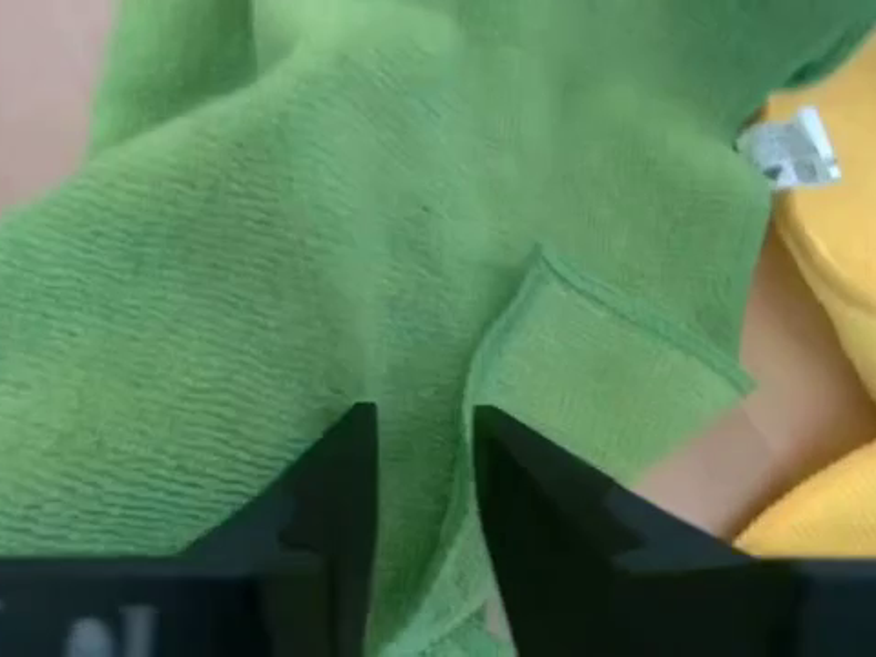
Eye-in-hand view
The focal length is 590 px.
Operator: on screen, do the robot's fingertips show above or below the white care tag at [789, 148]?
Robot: Below
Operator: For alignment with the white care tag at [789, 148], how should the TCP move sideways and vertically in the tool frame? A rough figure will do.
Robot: Right: 10 cm and up: 5 cm
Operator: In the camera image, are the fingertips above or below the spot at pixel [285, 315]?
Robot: Below
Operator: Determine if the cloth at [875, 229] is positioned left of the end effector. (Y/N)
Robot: N
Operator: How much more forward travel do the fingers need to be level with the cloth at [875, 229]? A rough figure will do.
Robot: Approximately 6 cm
